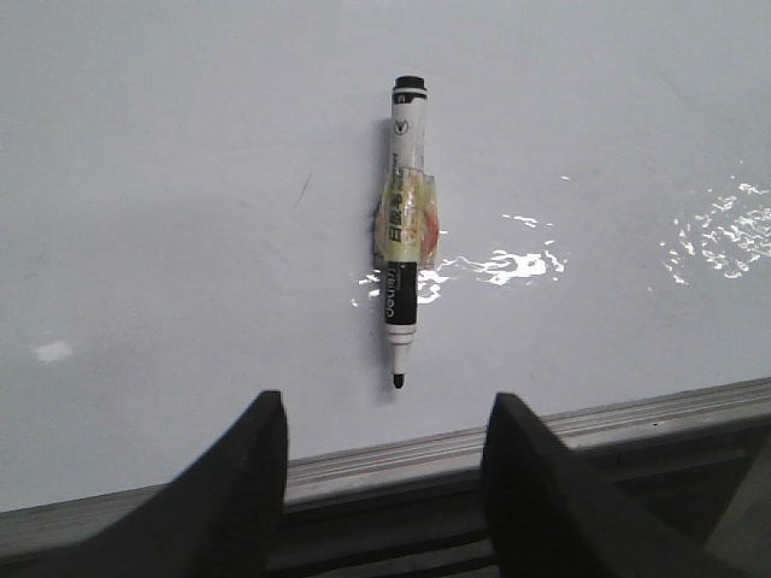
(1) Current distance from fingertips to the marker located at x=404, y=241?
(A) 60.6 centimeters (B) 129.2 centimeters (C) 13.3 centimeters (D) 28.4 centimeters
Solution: C
